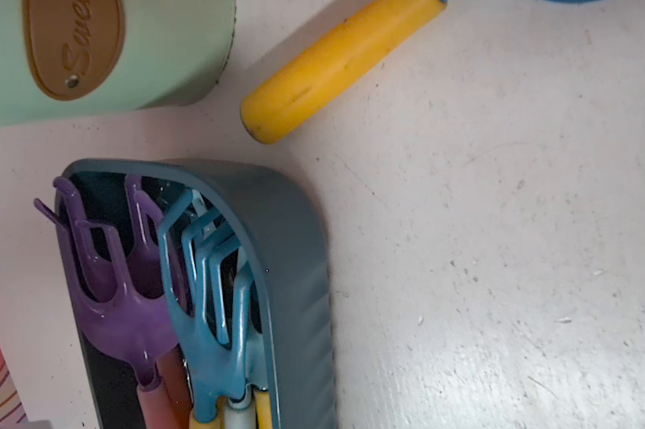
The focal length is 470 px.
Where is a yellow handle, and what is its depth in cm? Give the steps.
Pixel: (366, 37)
Endpoints: (325, 35), (359, 78)
Size in pixels = sqrt((359 - 325)^2 + (78 - 35)^2) = 55 px
Actual size ≈ 2.1 cm
Depth = focal length * actual size / size in pixels = 470 * 2.1 / 55 = 17.9 cm
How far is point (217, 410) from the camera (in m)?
0.274
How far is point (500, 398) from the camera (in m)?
0.211
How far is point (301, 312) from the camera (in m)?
0.215
